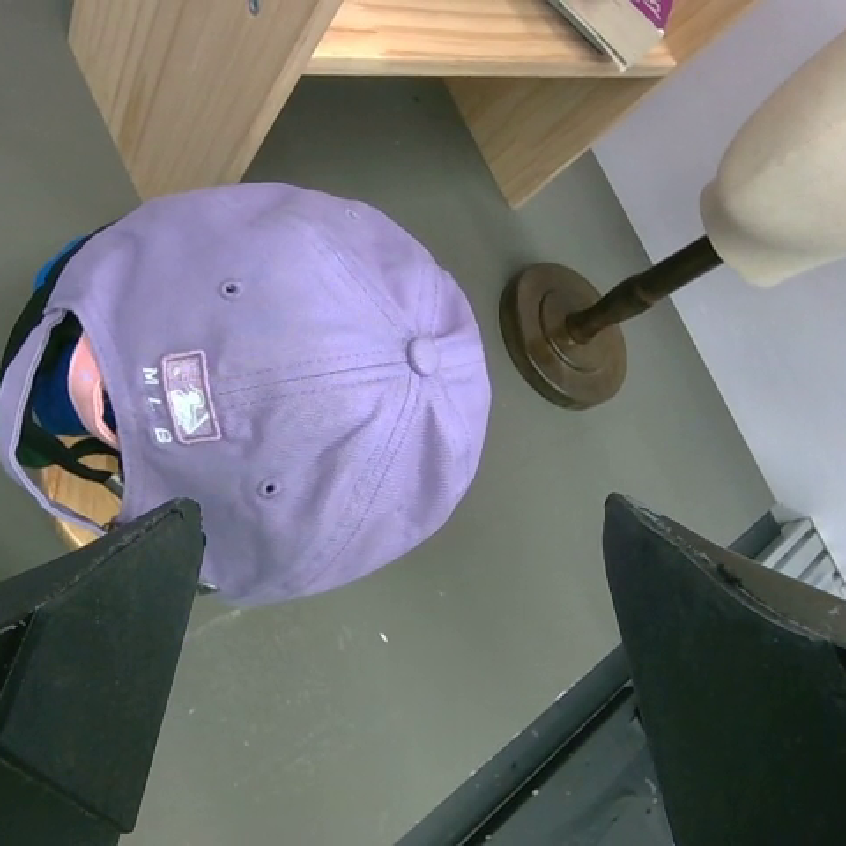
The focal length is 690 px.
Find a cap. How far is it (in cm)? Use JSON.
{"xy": [289, 353], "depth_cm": 23.3}
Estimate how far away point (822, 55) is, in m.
0.416
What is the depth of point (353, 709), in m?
0.467
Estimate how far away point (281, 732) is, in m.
0.437
